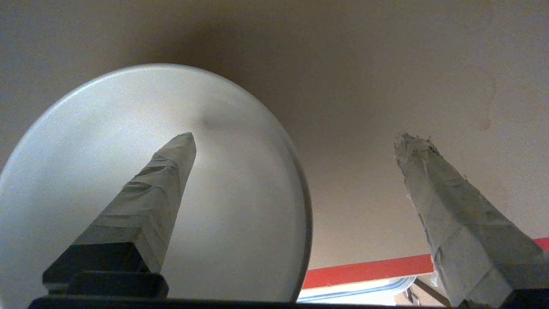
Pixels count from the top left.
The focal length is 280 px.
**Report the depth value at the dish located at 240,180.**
148 millimeters

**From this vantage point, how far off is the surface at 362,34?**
172 millimeters

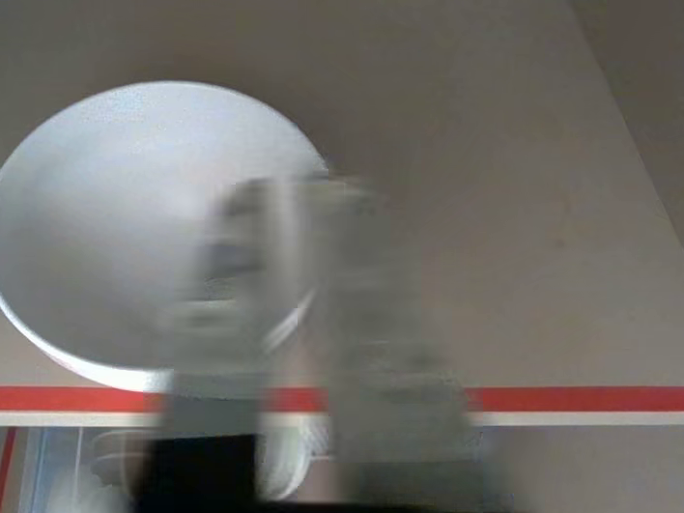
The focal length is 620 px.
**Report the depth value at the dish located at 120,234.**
241 millimeters

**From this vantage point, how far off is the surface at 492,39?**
364 millimeters

